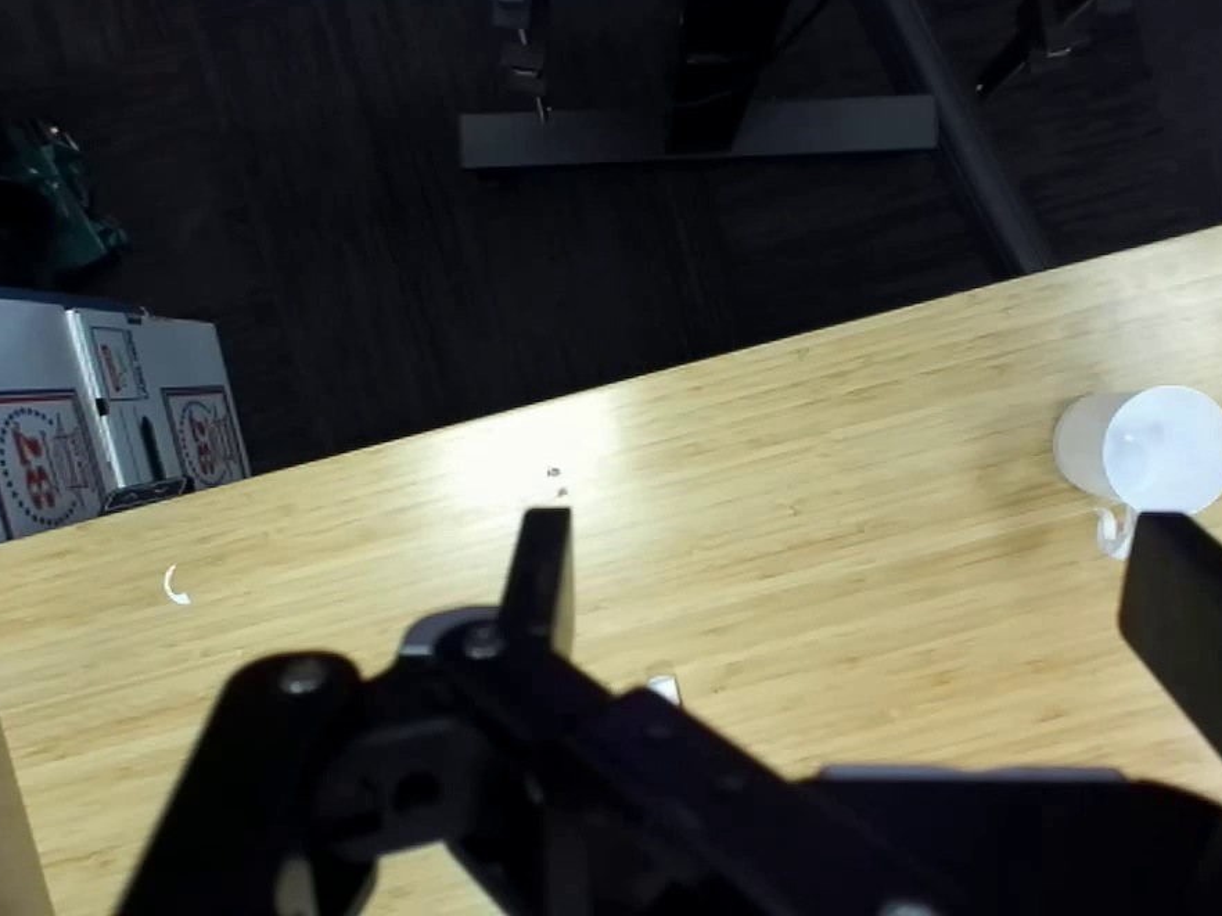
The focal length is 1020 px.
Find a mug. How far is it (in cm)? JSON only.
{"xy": [1170, 452], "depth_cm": 56.5}
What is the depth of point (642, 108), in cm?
133.2
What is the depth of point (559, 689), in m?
0.10
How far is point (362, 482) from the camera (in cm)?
65.6
